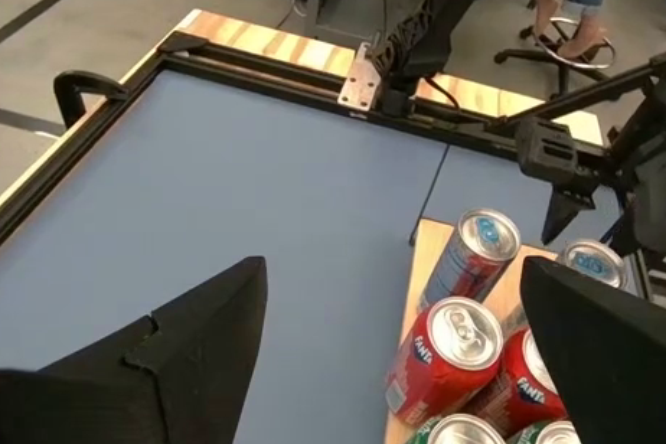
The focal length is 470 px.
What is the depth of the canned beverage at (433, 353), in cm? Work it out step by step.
True span ~ 6.0 cm
Endpoints: (411, 327), (469, 395)
Span in pixels = sqrt((469 - 411)**2 + (395 - 327)**2) = 89 px
Depth = focal length * true span / span in pixels = 470 * 6.0 / 89 = 31.7 cm
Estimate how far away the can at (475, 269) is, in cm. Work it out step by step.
True span ~ 4.8 cm
Endpoints: (443, 253), (497, 281)
Span in pixels = sqrt((497 - 443)**2 + (281 - 253)**2) = 61 px
Depth = focal length * true span / span in pixels = 470 * 4.8 / 61 = 37.0 cm
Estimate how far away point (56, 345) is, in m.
0.435
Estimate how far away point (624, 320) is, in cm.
7.2
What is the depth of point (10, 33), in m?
1.961
